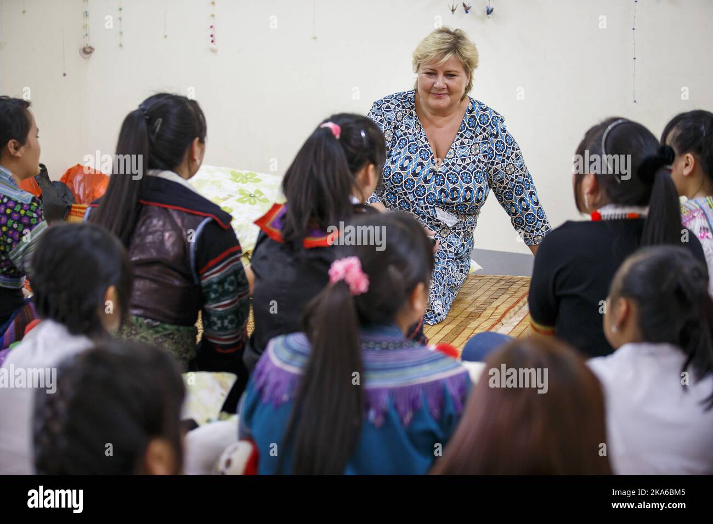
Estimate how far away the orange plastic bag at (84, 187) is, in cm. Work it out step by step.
Endpoints: (62, 175), (103, 194)
Actual size ≈ 25.5 cm
Size in pixels = √((103 - 62)² + (194 - 175)²) = 45 px
Focal length ≈ 780 px
Distance from the camera = focal length · actual size / size in pixels = 780 · 25.5 / 45 = 442.0 cm
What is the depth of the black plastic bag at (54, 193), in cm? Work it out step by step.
Endpoints: (42, 163), (57, 222)
Actual size ≈ 31.3 cm
Size in pixels = √((57 - 42)² + (222 - 163)²) = 61 px
Distance from the camera = focal length · actual size / size in pixels = 780 · 31.3 / 61 = 400.2 cm
